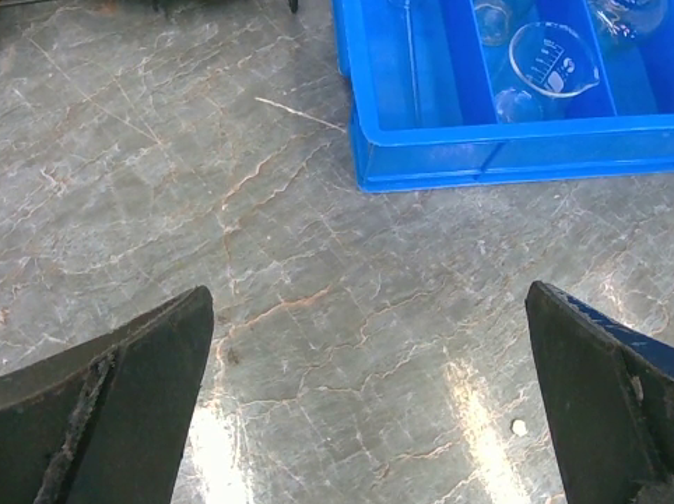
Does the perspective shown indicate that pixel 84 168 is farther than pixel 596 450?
Yes

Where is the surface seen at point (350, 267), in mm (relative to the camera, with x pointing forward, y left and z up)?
(368, -9, -10)

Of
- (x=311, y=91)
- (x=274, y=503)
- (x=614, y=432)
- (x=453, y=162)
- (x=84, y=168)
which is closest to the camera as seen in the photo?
(x=614, y=432)

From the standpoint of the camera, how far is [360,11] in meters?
0.324

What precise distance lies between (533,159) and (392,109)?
4.29 inches

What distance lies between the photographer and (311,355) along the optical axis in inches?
13.82

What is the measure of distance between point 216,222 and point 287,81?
0.391ft

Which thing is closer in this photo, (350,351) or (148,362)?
(148,362)

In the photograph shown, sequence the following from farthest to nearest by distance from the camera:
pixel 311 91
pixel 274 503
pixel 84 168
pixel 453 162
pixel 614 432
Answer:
pixel 311 91 > pixel 84 168 > pixel 453 162 > pixel 274 503 > pixel 614 432

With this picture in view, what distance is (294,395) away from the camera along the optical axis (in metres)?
0.344

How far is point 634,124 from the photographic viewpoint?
308 millimetres

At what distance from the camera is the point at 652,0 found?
1.225 ft

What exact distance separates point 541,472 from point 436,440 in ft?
0.230

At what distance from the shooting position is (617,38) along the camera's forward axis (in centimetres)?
38.7

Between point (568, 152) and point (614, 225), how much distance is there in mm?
81

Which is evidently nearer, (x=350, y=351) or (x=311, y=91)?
(x=350, y=351)

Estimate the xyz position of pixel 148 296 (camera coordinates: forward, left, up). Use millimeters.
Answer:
(355, 118, -28)

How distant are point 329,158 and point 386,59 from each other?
0.093 meters

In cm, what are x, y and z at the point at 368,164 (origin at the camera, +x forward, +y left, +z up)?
(34.3, -2.0, 5.6)

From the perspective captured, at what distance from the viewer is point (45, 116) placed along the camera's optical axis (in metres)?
0.383

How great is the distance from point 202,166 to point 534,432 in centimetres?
28.2

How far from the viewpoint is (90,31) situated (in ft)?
1.323

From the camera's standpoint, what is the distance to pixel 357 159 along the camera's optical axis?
14.36 inches
